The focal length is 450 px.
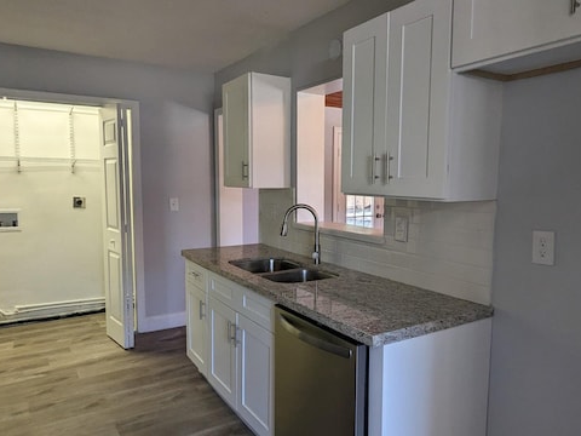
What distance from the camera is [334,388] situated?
166 cm

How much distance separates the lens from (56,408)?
277cm

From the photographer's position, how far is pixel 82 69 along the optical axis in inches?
143

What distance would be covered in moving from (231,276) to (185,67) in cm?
235

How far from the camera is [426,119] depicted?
1.65 m

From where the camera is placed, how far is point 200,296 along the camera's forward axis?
115 inches

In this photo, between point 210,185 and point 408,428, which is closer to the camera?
point 408,428

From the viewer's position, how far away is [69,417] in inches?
105

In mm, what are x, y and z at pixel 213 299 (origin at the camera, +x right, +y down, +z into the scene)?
(-464, 494, 2709)

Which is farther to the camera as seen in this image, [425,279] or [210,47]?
[210,47]

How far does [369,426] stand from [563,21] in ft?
4.58

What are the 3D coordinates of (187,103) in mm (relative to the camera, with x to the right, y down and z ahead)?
(-952, -1054, 4132)

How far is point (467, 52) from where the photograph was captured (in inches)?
58.9

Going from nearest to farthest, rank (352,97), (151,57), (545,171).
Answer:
1. (545,171)
2. (352,97)
3. (151,57)

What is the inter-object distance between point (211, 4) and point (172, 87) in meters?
1.61

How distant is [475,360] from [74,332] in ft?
12.0

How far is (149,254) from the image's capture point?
4060 mm

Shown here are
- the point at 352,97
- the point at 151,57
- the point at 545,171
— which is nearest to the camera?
the point at 545,171

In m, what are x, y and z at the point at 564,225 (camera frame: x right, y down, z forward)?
(0.96, 0.03, 1.54)

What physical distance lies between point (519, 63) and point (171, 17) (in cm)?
210

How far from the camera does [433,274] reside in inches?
80.1

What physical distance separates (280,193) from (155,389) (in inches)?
62.7

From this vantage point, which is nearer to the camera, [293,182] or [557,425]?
[557,425]
